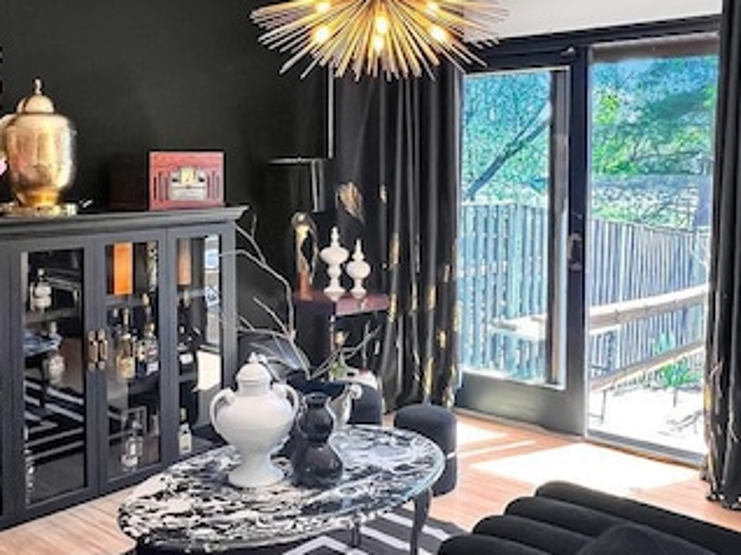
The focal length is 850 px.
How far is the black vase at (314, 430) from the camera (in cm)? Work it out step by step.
Opposite edges: (308, 386), (319, 489)
True size ≈ 33.4 cm
Size in the image = √((319 − 308)² + (489 − 386)²) = 104 px
Depth = focal length × true size / size in the image = 850 × 33.4 / 104 = 273.0 cm
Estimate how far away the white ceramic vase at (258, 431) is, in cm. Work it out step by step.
Opposite edges: (263, 361), (238, 487)
True size ≈ 39.7 cm
Size in the image = √((263 − 238)² + (487 − 361)²) = 128 px
Depth = focal length × true size / size in the image = 850 × 39.7 / 128 = 263.6 cm
